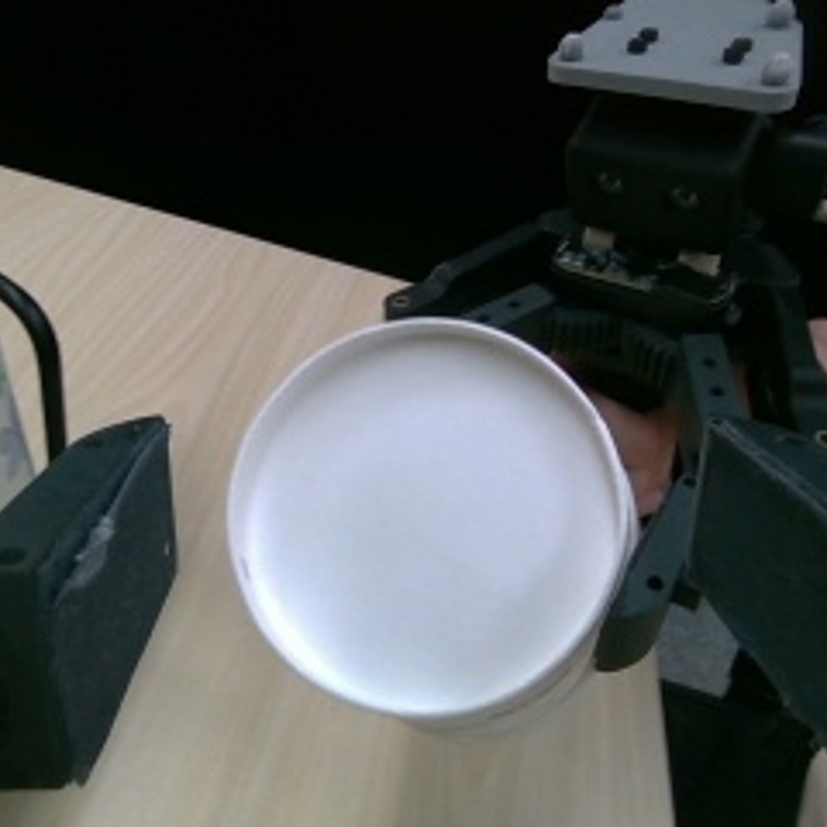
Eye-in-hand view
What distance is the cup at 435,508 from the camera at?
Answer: It's roughly 9.8 cm from the lens.
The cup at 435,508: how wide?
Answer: That'd be about 5.2 cm.
